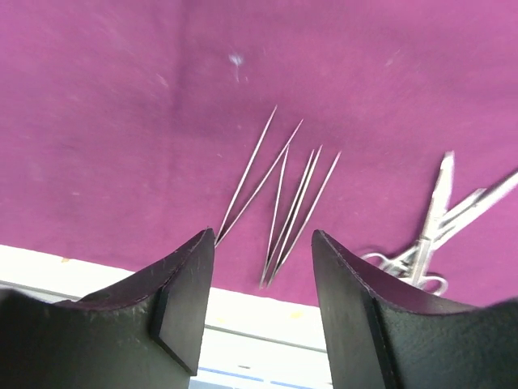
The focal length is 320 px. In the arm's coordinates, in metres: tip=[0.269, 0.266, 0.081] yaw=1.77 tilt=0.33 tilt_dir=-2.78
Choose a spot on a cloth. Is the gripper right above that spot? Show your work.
Cloth: at (137, 104)
Where the gripper would land: (269, 169)
Offset right in the picture ~ -0.079 m
Offset up in the picture ~ 0.043 m
Picture right, in the arm's axes = (cos(yaw), sin(yaw)) = (cos(1.77), sin(1.77)) = (-0.198, 0.980)
Picture up, in the arm's axes = (-sin(yaw), cos(yaw)) = (-0.980, -0.198)
Move = offset right * picture right + offset up * picture up = -0.079 * (-0.198, 0.980) + 0.043 * (-0.980, -0.198) = (-0.026, -0.086) m
New position = tip + move = (0.269, 0.266) + (-0.026, -0.086) = (0.243, 0.180) m
Length of the move = sqrt((-0.026)**2 + (-0.086)**2) = 0.090 m
Lined up (within 0.02 m)? 0.090 >= 0.02, so no
